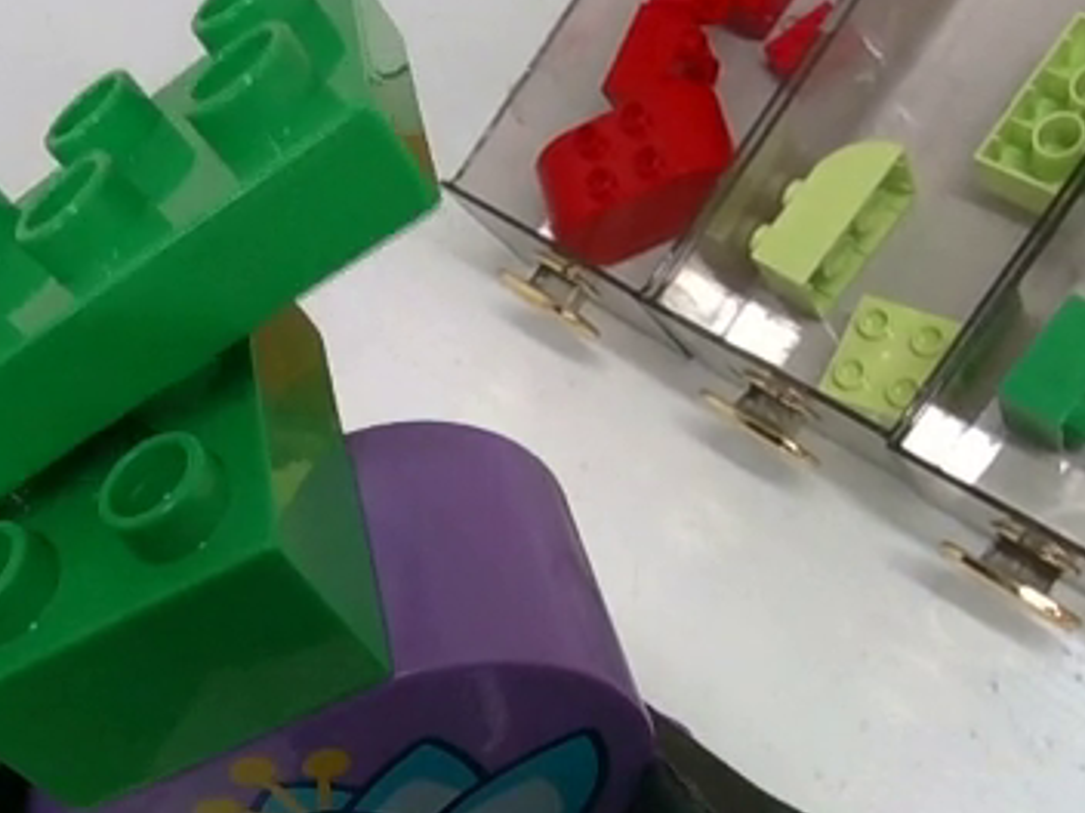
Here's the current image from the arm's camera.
1. Because of the green block seen at (201, 201), which side of the frame is the risky lane, right or left? Answer in JSON.
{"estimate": "left"}
2. If the green block seen at (201, 201) should be pushed toward the lime brick seen at (839, 214), do the fingers go on its left or right side in the camera image? Answer in JSON.
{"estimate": "left"}
3. If the two were slid sideways, each keeping its distance from the camera, until they overlapped in the picture, which of the lime brick seen at (839, 214) or the green block seen at (201, 201) would be partly hidden? Answer in JSON.
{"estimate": "the lime brick"}
4. In a left-to-right mirrored copy of this picture, which half holds the lime brick seen at (839, 214): left or right? Answer in JSON.
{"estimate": "left"}
5. If a fog effect that thickens with distance were added to this image, which of the lime brick seen at (839, 214) or the green block seen at (201, 201) would stay more clearly visible? Answer in JSON.
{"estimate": "the green block"}
